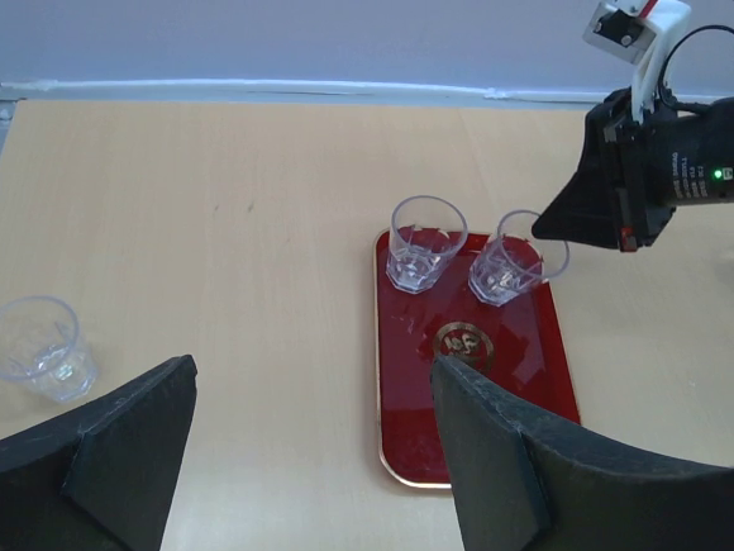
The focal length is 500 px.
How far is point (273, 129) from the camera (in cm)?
54.9
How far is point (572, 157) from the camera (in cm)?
57.2
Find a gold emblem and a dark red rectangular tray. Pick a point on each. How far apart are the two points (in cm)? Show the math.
Gold emblem: pixel (462, 341), depth ≈ 43.5 cm
Dark red rectangular tray: pixel (510, 342), depth ≈ 43.8 cm
Difference across the image ≈ 4.4 cm
Depth difference = 43.8 − 43.5 = 0.3 cm
Distance = √(difference across the image² + depth difference²) = √(4.4² + 0.3²) = 4.4 cm
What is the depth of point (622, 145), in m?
0.31
